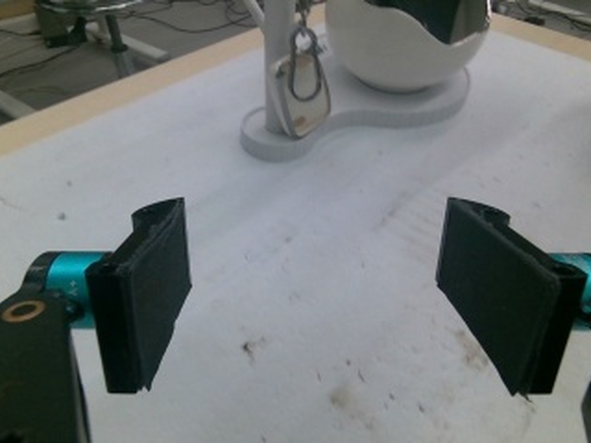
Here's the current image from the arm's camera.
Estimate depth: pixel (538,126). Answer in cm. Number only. 35.8
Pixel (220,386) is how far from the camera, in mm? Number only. 191
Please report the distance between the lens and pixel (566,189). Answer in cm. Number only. 30.3
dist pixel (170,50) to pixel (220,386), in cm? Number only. 182.8
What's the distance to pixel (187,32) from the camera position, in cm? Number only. 186.8
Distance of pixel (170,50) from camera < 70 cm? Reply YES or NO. NO.
